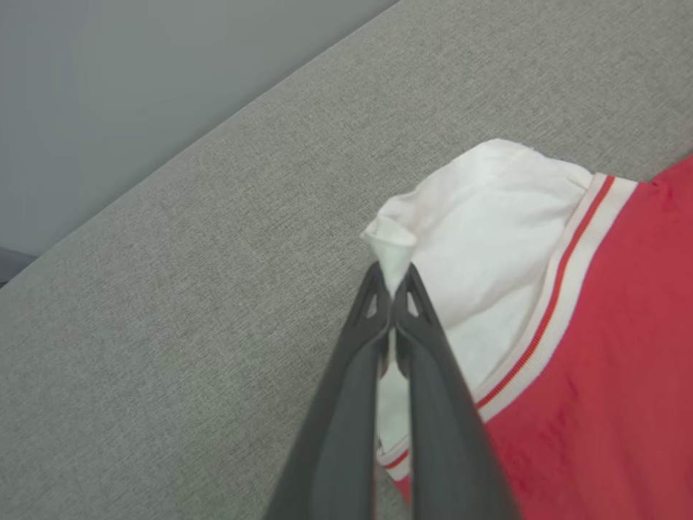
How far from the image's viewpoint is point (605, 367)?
0.453 feet

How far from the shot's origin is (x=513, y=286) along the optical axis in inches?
6.00

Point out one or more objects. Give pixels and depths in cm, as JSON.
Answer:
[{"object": "bare grey wall", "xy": [62, 87], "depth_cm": 34.1}]

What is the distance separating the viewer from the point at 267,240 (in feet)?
0.626

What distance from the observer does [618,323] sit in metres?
0.141

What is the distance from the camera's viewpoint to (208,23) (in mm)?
351

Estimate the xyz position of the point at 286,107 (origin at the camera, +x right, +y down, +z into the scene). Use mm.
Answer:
(-37, -97, 222)

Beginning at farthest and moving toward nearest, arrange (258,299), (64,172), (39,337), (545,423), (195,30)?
1. (64,172)
2. (195,30)
3. (39,337)
4. (258,299)
5. (545,423)

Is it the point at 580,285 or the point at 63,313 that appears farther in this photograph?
the point at 63,313

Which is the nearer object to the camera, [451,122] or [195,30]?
[451,122]

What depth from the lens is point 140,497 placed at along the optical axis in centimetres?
16.9

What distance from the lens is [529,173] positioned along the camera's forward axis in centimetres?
15.9

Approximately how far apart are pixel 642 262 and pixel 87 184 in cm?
55.0

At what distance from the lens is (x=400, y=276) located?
92 millimetres

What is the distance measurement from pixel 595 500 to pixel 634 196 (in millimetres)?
133

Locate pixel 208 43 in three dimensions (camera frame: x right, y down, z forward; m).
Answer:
(-0.144, -0.228, 0.369)

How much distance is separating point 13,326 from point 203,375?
0.135 meters

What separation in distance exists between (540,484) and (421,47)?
24.0cm
